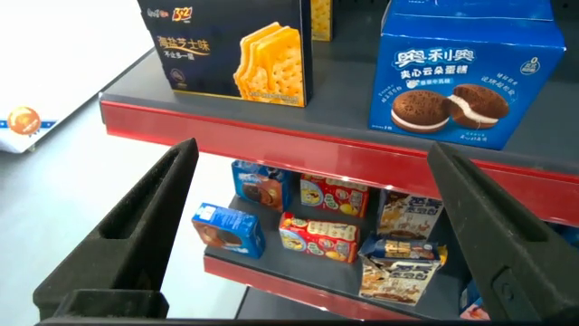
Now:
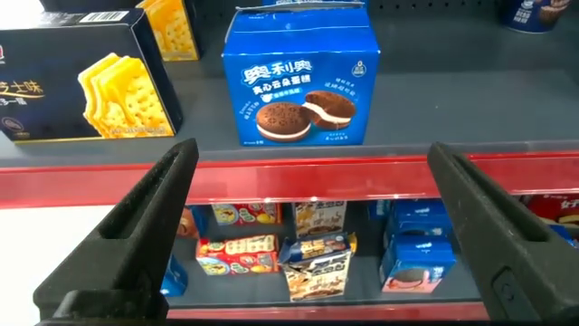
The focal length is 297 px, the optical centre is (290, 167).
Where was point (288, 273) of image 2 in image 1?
[365, 267]
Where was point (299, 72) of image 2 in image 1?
[457, 62]
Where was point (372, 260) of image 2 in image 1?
[455, 281]
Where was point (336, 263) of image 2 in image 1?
[418, 271]
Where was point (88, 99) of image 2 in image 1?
[242, 61]
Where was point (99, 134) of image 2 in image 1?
[239, 94]
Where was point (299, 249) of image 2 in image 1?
[383, 246]
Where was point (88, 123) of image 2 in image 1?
[234, 83]
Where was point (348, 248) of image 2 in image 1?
[437, 259]
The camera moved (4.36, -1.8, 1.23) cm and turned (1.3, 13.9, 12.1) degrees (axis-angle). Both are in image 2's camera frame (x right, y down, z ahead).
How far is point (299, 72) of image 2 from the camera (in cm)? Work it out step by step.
In image 1: (457, 62)
Lens distortion: small
Corrected for the turn = (457, 62) rotated by (-1.3, -13.9, -12.1) degrees = (350, 56)
Parallax in x = 350 - 299 = 51 px
Pixels from centre = 350 - 290 = 60 px
Depth = (focal length * move right - pixels from centre * move ahead) / parallax = (297 * 4.36 - 60 * 1.23) / 51 = (1294.92 - 73.8) / 51 = 1221.12 / 51 = 23.9 cm
